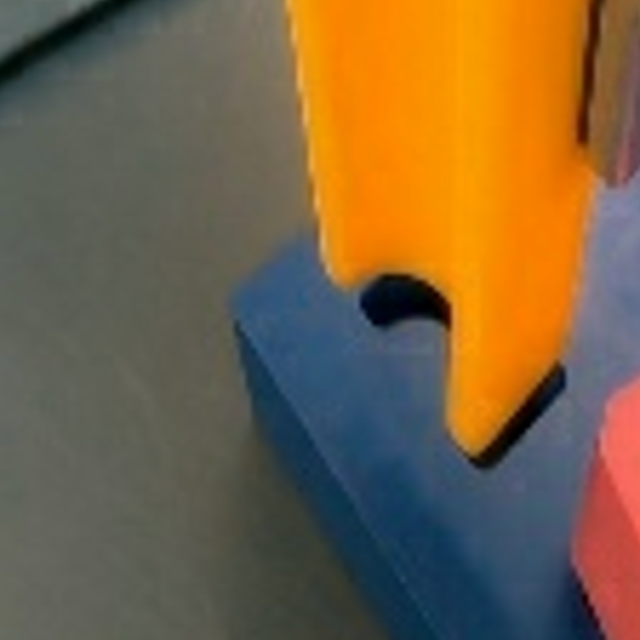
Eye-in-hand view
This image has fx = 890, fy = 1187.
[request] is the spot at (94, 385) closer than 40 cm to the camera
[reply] yes
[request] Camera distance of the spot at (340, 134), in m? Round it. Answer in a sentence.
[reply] Relative to the camera, the spot at (340, 134) sits at a depth of 0.17 m.
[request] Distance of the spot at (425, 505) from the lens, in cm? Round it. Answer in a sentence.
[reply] The range from the camera to the spot at (425, 505) is 21 cm.
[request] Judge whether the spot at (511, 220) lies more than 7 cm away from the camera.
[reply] yes
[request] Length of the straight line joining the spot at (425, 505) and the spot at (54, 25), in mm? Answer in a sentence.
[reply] The Euclidean distance from the spot at (425, 505) to the spot at (54, 25) measures 217 mm.
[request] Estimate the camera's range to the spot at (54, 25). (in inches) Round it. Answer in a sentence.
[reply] Seen from the camera, the spot at (54, 25) lies at a depth of 14 in.
